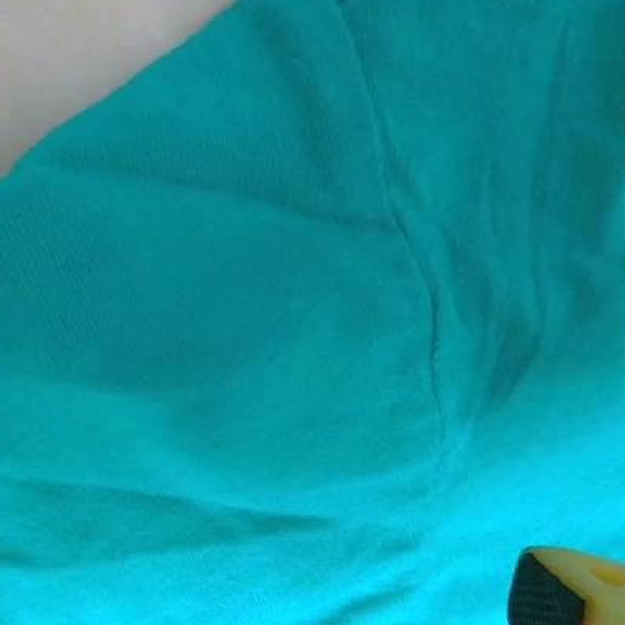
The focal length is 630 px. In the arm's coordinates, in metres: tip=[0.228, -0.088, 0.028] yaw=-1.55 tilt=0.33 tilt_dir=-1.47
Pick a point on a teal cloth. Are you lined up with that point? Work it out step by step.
Teal cloth: pixel (360, 310)
Spot straight below the gripper: (206, 512)
Offset right in the image ≈ 0.025 m
Offset up in the image ≈ 0.034 m
Image right, in the arm's axes = (cos(yaw), sin(yaw)) = (cos(-1.55), sin(-1.55)) = (0.021, -1.000)
Image up, in the arm's axes = (-sin(yaw), cos(yaw)) = (1.000, 0.021)
Move = offset right × image right + offset up × image up = 0.025 × (0.021, -1.000) + 0.034 × (1.000, 0.021) = (0.035, -0.024) m
New position = tip + move = (0.228, -0.088) + (0.035, -0.024) = (0.263, -0.112) m
Length of the move = √(0.035² + (-0.024)²) = 0.042 m
Lined up (within 0.02 m)? 0.042 ≥ 0.02, so no
